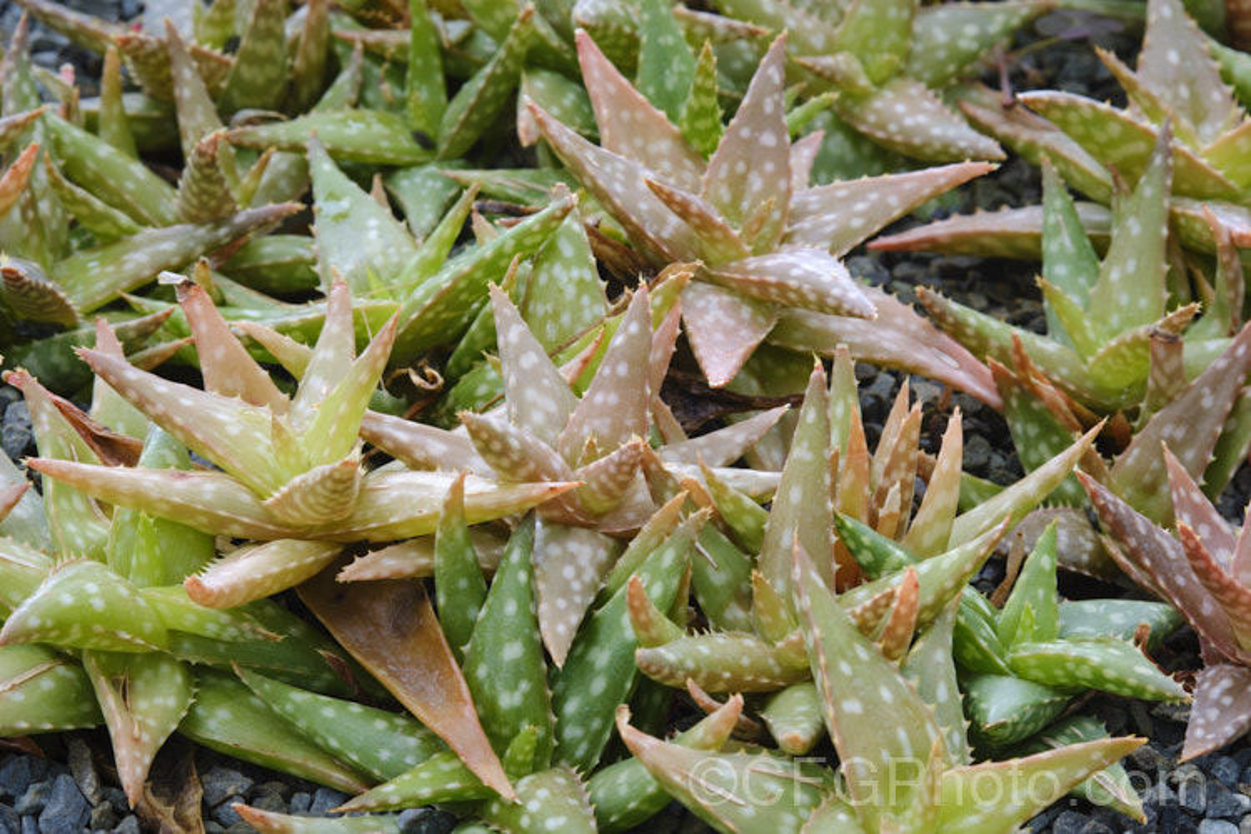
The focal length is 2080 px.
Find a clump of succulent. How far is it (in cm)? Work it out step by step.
Position in the image: (753, 226)
Endpoints: (532, 109), (989, 396)
Span in pixels = √((989 - 532)² + (396 - 109)²) = 540 px
Physical span ≈ 19.2 cm
Distance = focal length · physical span / span in pixels = 2080 · 19.2 / 540 = 74.0 cm
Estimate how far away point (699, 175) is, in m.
0.776
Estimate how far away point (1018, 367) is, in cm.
73.1
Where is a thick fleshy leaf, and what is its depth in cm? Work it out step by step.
Position in the image: (858, 694)
Endpoints: (798, 547), (904, 811)
Span in pixels = √((904 - 798)² + (811 - 547)²) = 284 px
Physical span ≈ 7.9 cm
Distance = focal length · physical span / span in pixels = 2080 · 7.9 / 284 = 57.9 cm
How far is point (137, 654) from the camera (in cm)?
64.8
